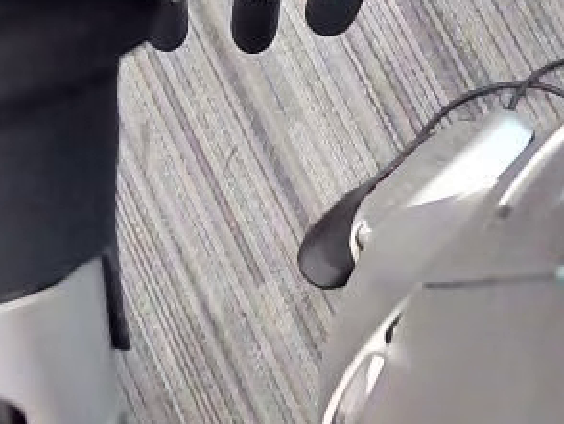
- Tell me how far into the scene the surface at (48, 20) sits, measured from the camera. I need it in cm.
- 4.6 cm or so.
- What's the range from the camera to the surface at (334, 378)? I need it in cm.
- Looks like 16.5 cm.
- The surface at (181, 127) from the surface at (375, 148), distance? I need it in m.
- Approximately 0.197 m.
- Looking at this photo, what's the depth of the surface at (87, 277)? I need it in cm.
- That's 6.3 cm.
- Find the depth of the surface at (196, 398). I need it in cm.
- About 61.0 cm.
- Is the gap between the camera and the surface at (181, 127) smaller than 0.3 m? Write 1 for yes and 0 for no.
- 0
